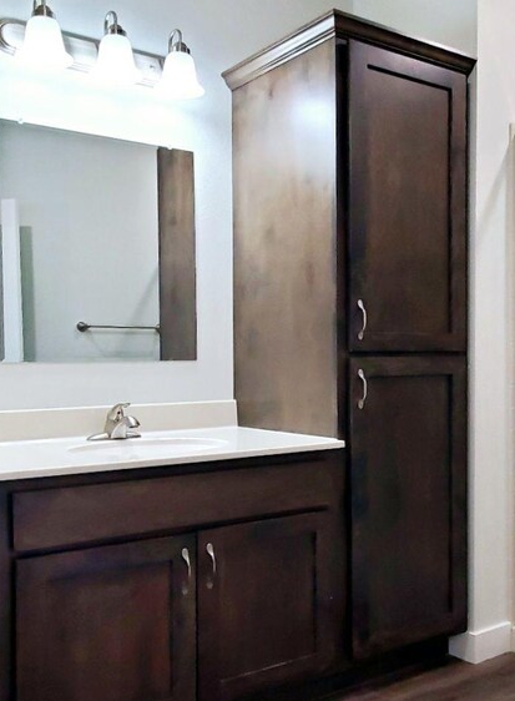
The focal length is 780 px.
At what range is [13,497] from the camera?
5.87 ft

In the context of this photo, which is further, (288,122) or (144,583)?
(288,122)

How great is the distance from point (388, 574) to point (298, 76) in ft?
5.26

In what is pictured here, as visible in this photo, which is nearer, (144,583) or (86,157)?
(144,583)

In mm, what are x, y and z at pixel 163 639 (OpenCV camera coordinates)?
(-241, 742, 1990)

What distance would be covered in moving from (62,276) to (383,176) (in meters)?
1.04

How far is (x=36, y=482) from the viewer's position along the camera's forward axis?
1.82m

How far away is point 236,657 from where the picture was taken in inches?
83.3

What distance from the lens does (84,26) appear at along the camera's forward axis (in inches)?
98.9

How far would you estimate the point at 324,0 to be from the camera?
10.1ft

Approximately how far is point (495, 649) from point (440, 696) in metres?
0.42

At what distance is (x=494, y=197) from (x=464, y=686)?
1.66m

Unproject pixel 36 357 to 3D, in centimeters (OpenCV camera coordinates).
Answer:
(-66, 2, 240)

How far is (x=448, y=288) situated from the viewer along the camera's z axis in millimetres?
2631

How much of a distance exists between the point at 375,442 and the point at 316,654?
2.20ft

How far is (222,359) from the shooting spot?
276cm

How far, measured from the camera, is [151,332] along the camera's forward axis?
8.56 feet

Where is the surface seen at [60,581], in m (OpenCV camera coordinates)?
(-0.46, 0.55, 1.85)

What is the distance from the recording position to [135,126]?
2596mm

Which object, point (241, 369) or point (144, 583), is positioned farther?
point (241, 369)

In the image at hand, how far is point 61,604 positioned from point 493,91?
7.09 ft
